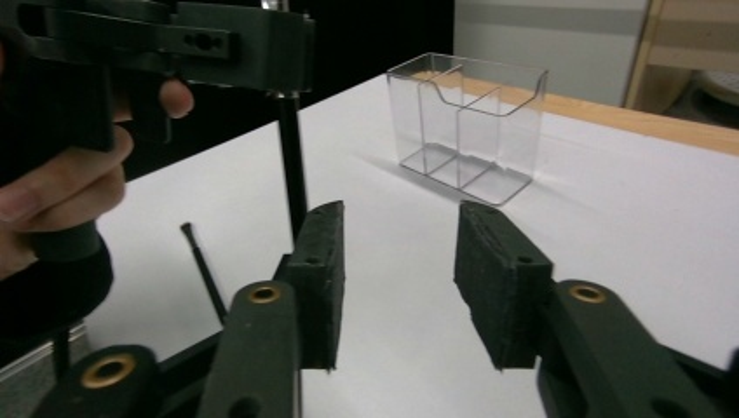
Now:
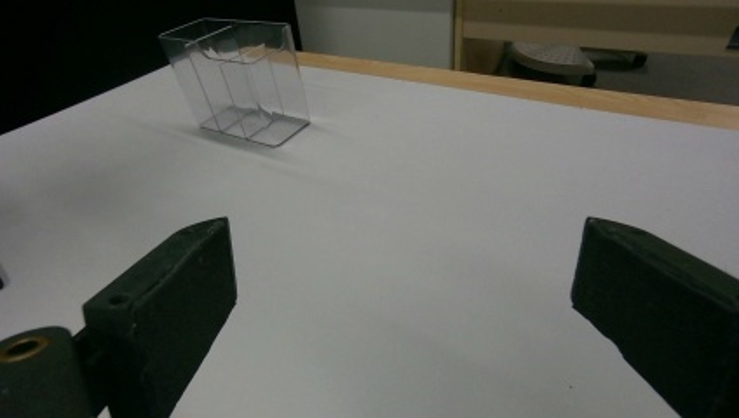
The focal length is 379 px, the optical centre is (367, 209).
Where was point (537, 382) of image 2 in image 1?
out of view
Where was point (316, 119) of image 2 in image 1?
[540, 175]
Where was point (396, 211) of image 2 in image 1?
[698, 340]
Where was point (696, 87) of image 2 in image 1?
out of view
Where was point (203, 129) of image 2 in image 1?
[403, 168]
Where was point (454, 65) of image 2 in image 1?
[626, 97]
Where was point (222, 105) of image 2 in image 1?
[440, 150]
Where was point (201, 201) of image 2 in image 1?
[419, 263]
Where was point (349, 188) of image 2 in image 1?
[612, 286]
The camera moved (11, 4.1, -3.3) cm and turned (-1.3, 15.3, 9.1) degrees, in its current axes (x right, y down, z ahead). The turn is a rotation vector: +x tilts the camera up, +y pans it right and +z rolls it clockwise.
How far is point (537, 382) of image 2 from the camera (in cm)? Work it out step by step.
Same point in image 1: out of view, so can't triangulate
Estimated depth ≈ 18.3 cm
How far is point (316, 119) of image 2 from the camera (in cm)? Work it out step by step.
Same point in image 1: (540, 175)
Lens distortion: small
Corrected for the turn = (540, 175) rotated by (1.3, -15.3, -9.1) degrees = (422, 152)
Disparity in x = 422 - 316 = 106 px
Pixels from centre = 422 - 367 = 55 px
Depth = (focal length * move right - pixels from centre * move ahead) / disparity = (379 * 11 - 55 * (-3.3)) / 106 = (4169 - (-181.5)) / 106 = 4350.5 / 106 = 41.0 cm
